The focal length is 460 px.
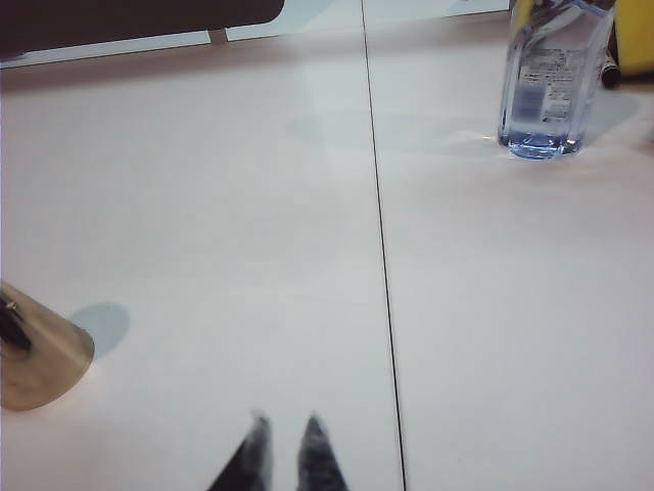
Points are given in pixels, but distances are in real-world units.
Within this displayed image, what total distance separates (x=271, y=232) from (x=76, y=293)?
127mm

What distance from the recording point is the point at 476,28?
575 mm

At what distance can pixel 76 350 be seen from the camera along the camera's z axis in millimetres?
244

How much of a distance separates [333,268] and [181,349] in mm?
98

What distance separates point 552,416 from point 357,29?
0.559m

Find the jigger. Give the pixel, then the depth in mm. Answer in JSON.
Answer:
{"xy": [36, 353], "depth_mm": 226}

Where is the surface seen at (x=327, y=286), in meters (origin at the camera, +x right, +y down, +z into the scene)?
(-0.003, 0.025, 0.272)

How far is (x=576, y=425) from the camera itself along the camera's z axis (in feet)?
0.641

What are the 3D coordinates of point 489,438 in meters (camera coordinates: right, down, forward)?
(0.066, 0.081, 0.195)

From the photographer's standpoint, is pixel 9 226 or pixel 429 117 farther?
pixel 429 117

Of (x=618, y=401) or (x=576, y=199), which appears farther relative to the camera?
(x=576, y=199)

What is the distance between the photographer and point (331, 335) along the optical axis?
245 millimetres

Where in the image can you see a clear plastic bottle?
[547, 77]

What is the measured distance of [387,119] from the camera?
422 millimetres

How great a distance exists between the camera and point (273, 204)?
342mm

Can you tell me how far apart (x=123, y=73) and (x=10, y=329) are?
0.474m

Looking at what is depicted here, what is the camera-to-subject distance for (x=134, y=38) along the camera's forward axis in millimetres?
628

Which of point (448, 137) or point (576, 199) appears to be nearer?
point (576, 199)

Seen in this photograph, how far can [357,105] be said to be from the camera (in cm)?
44.9
